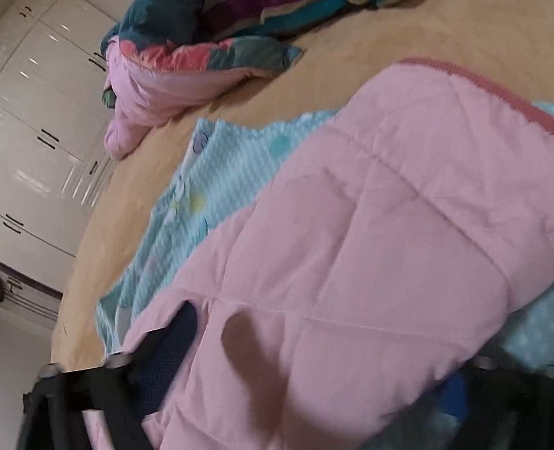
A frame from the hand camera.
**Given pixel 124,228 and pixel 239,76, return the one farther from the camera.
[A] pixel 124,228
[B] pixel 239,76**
[A]

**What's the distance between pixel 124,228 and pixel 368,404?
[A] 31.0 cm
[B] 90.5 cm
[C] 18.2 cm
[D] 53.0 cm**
[D]

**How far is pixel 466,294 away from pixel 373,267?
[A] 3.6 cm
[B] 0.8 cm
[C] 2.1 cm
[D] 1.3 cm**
[A]

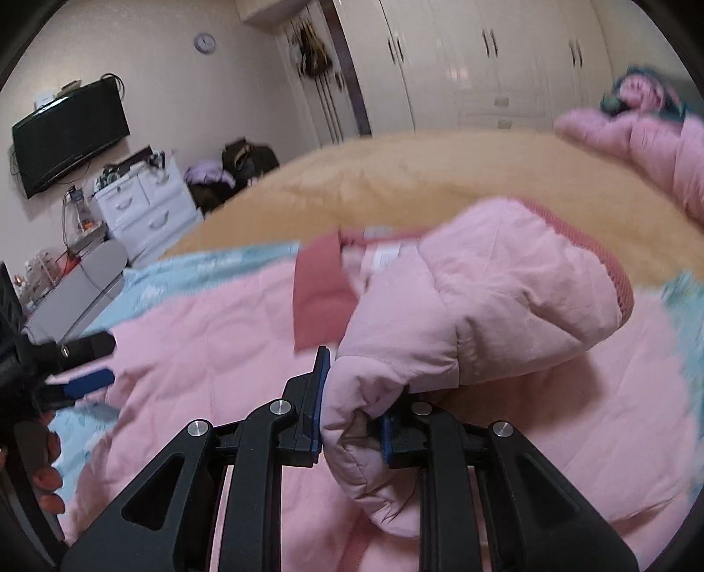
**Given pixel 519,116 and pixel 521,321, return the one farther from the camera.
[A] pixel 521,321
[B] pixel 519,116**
[B]

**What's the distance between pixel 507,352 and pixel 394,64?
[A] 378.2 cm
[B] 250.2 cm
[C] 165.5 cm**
[B]

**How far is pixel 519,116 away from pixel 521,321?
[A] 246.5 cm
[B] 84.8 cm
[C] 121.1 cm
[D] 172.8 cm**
[A]

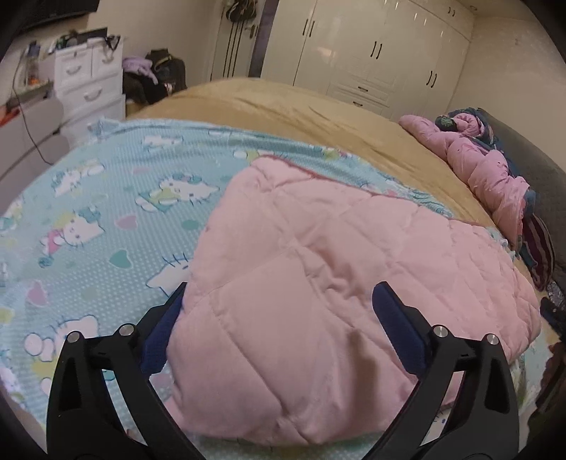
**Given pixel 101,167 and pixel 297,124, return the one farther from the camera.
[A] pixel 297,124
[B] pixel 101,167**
[A]

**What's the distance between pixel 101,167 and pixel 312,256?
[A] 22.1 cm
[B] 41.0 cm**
[B]

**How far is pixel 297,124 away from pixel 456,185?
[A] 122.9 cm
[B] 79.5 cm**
[B]

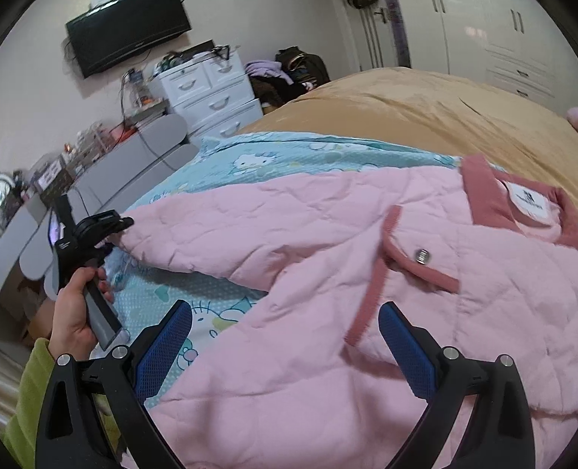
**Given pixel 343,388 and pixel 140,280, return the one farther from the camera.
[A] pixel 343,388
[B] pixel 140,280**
[B]

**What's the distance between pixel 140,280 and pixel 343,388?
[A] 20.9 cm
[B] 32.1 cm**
[B]

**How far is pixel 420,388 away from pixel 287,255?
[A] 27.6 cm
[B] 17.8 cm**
[B]

